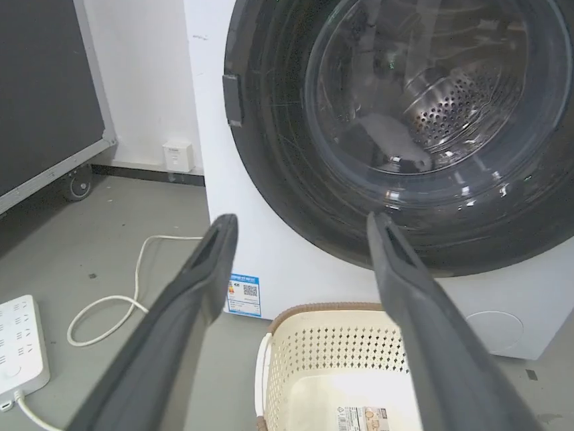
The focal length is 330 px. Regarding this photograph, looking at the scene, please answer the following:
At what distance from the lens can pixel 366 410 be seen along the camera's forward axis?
1.774ft

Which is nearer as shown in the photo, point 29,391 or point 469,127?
point 469,127

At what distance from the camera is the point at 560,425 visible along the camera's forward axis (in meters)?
0.50

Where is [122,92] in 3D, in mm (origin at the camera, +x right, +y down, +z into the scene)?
(-557, -420, 1139)

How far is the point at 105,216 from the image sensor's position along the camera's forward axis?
1063 millimetres

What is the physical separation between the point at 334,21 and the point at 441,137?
0.21 metres

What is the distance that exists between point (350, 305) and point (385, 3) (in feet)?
1.44

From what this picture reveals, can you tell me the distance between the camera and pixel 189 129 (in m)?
1.14

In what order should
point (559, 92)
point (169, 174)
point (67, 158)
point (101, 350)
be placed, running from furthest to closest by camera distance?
point (169, 174) → point (67, 158) → point (101, 350) → point (559, 92)

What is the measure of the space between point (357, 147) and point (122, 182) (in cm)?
105.9

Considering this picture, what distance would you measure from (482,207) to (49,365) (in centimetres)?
81.5

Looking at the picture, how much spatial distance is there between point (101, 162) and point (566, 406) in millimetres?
1549

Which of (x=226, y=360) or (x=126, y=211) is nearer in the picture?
(x=226, y=360)

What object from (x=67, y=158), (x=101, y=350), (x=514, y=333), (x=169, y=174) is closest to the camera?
(x=514, y=333)

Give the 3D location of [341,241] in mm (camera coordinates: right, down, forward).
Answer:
(82, 39, 481)

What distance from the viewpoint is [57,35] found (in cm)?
92.8

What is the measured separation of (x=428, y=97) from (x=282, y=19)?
216mm

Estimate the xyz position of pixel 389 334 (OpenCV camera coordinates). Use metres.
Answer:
(0.182, 0.210, 0.556)

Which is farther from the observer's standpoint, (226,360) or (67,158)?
(67,158)

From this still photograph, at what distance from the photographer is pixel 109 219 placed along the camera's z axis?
105.0 cm

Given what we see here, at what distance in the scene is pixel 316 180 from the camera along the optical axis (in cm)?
46.6

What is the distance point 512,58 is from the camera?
380 mm

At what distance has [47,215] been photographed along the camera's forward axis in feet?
3.51
